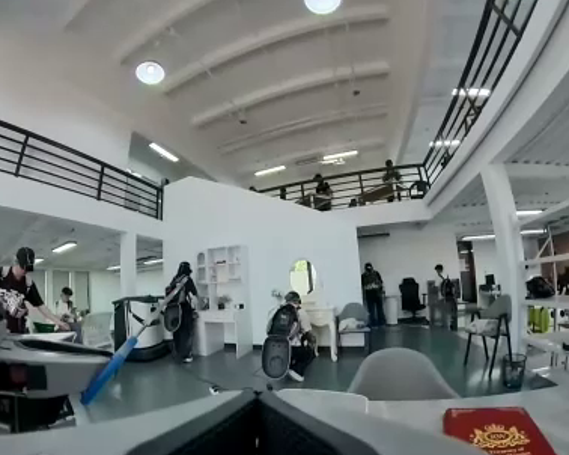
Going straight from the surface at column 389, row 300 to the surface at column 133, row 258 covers 5.66 m.
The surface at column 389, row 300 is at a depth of 5.03 m.
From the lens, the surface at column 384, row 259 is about 5.36 m away.
